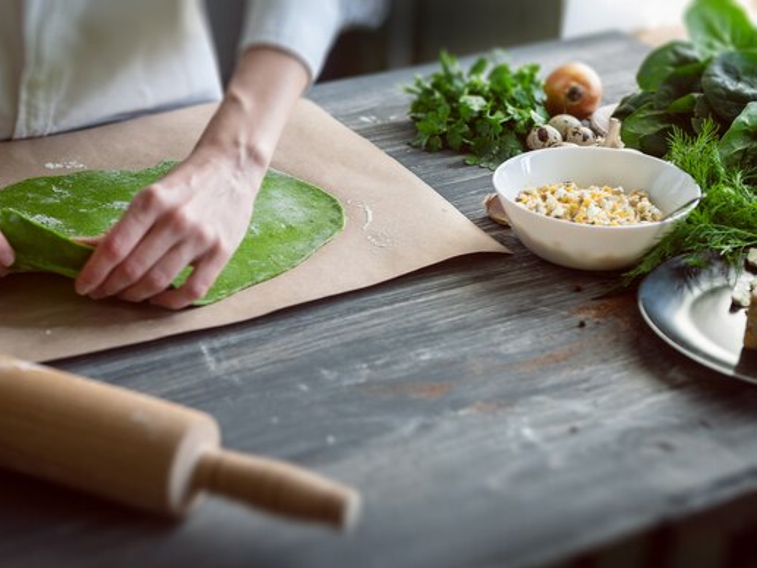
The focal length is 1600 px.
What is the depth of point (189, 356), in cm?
115.0
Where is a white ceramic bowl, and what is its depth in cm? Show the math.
Location: (592, 174)
Opposite edges: (502, 204), (694, 205)
Apparent span = √((694 - 502)² + (205 - 204)²) = 192 px
Physical span ≈ 15.1 cm
Distance = focal length · physical span / apparent span = 1600 · 15.1 / 192 = 125.8 cm
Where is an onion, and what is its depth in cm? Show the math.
Location: (573, 90)
Opposite edges: (545, 92), (601, 87)
Apparent span = √((601 - 545)² + (92 - 87)²) = 56 px
Physical span ≈ 5.1 cm
Distance = focal length · physical span / apparent span = 1600 · 5.1 / 56 = 145.7 cm
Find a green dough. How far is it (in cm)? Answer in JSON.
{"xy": [113, 191], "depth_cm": 134.9}
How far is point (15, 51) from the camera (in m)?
1.425
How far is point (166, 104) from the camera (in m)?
1.511
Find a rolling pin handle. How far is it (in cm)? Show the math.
Location: (277, 488)
Opposite edges: (196, 466), (359, 511)
Apparent span = √((359 - 196)² + (511 - 466)²) = 169 px
Physical span ≈ 10.2 cm
Distance = focal length · physical span / apparent span = 1600 · 10.2 / 169 = 96.6 cm
